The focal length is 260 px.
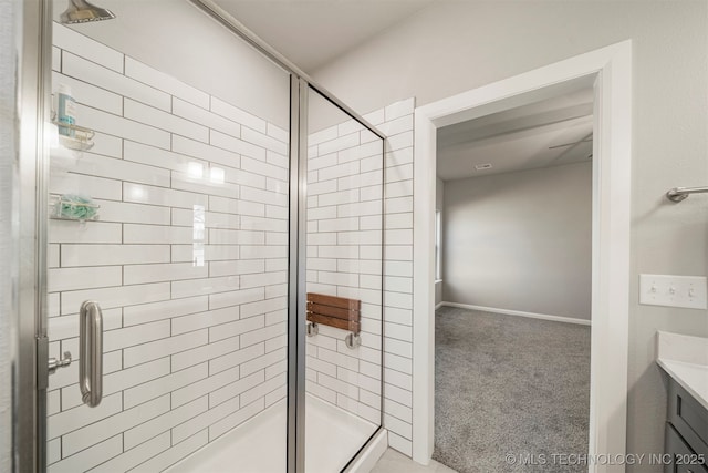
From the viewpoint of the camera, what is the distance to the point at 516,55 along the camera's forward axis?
1346 millimetres

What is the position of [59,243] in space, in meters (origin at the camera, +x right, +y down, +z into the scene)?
(-1.03, 0.02, 0.92)

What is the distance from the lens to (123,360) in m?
1.15

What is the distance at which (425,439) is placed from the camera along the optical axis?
1.56 m

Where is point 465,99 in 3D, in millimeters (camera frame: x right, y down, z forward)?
(623, -769, 1473)

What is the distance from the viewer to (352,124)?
1748 mm

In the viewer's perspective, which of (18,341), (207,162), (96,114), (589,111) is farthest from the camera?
(589,111)

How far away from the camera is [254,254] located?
163 cm

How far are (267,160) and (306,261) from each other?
754mm

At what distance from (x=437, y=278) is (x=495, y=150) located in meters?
2.91

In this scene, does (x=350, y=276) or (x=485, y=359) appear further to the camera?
(x=485, y=359)

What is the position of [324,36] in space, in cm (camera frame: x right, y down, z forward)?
(-21, -142, 186)

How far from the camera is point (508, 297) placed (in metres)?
5.04

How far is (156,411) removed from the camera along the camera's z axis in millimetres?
1274

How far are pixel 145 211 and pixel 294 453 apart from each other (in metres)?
1.32

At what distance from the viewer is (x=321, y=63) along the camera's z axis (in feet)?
7.06

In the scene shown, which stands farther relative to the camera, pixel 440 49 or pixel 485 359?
pixel 485 359

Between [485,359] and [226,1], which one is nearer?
[226,1]

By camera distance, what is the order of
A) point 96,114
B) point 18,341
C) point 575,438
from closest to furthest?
point 18,341, point 96,114, point 575,438

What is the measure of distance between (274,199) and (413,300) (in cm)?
103

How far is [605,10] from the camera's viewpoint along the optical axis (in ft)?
3.76

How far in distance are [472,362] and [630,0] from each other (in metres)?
3.00

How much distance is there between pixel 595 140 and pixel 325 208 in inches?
55.1
